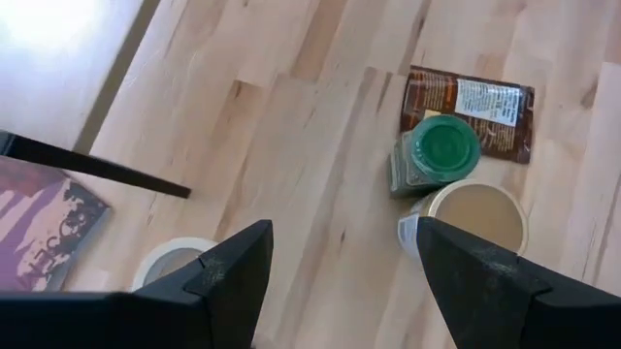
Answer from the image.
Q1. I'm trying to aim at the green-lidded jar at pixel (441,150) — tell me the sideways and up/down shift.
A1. 7.1 cm right, then 0.4 cm up.

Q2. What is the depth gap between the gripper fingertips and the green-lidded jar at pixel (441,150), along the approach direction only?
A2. Around 9.5 cm.

